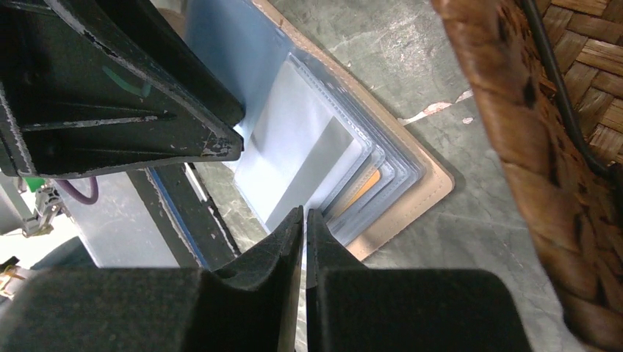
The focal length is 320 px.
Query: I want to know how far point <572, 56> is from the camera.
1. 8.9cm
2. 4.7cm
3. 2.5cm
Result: 1.
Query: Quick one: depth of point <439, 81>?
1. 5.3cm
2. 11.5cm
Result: 2.
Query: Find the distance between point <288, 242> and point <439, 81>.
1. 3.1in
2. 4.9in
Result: 1.
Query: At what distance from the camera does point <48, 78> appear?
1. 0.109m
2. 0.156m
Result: 1.
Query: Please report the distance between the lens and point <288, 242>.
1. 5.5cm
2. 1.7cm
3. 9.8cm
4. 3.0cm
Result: 3.
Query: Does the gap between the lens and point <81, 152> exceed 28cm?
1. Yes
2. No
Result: 2.
